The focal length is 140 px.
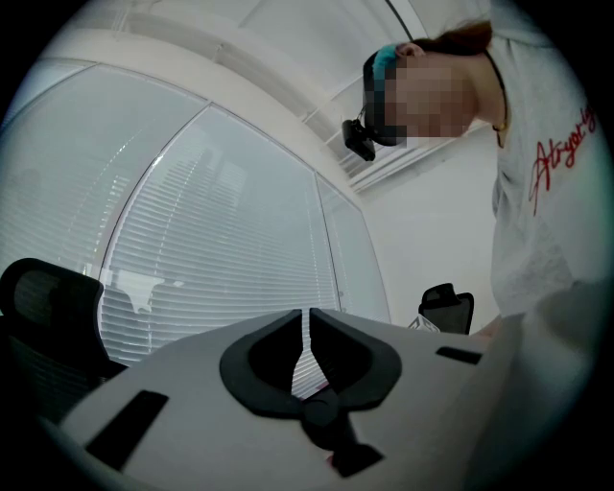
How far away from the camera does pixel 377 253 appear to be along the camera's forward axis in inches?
74.62

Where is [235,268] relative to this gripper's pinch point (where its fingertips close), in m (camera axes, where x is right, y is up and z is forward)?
(-0.283, -0.039, 0.405)

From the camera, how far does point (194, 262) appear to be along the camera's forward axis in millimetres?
408

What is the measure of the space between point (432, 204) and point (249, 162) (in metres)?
2.235

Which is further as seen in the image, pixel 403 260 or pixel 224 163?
pixel 403 260

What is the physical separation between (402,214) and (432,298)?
1.335m

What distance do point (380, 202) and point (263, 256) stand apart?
218.6 cm

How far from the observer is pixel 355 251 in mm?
1383

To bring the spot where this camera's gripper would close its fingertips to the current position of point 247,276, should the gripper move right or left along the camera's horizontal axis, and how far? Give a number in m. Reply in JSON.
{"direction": "left", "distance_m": 0.243}

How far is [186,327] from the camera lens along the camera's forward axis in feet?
1.044

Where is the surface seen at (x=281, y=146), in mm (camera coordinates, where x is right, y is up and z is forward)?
(-222, 839, 1092)

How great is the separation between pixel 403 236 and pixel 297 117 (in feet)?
7.506

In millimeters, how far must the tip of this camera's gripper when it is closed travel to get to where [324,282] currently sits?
797

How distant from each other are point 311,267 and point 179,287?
25.37 inches

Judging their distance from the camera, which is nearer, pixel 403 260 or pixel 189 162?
pixel 189 162

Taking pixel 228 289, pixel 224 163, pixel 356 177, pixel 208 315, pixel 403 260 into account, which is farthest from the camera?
pixel 356 177

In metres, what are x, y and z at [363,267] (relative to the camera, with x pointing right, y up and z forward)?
(0.560, -0.234, 1.393)

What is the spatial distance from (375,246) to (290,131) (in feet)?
5.927

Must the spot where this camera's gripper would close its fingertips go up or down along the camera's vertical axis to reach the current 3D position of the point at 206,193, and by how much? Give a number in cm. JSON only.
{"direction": "up", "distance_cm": 26.5}

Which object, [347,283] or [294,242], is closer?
[294,242]

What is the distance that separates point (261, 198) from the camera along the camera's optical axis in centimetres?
74.4

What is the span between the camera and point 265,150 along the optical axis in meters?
0.922

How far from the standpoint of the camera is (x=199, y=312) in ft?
1.195

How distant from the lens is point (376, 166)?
72.71 inches

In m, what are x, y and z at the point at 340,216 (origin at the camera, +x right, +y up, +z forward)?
(0.330, 0.281, 1.430)

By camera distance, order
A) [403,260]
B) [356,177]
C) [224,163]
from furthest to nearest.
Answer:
[356,177]
[403,260]
[224,163]

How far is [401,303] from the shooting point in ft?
5.108
